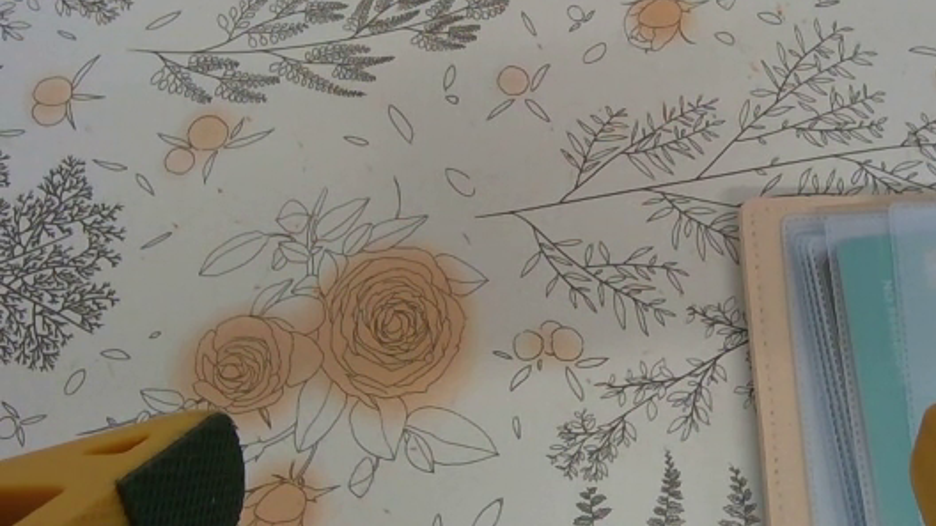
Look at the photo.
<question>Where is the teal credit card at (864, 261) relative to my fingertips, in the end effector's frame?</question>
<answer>right by 79mm, then down by 28mm, then forward by 92mm</answer>
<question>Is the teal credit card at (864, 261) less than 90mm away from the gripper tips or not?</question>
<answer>nope</answer>
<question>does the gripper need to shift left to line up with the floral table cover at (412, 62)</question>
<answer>yep</answer>
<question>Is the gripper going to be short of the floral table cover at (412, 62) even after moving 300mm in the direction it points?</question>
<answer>nope</answer>
